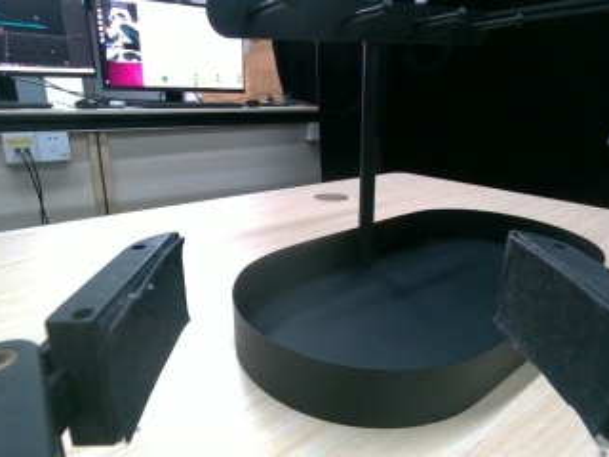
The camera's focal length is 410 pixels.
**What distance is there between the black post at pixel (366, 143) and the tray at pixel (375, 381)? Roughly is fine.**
about 19 cm

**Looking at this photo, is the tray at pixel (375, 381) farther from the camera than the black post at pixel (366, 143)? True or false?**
false

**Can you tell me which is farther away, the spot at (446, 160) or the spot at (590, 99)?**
the spot at (446, 160)

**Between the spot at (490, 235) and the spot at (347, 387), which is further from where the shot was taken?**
the spot at (490, 235)

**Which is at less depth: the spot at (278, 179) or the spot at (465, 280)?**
the spot at (465, 280)

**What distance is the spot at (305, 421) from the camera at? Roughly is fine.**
about 18 cm

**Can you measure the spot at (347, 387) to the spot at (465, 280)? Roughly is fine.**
about 18 cm

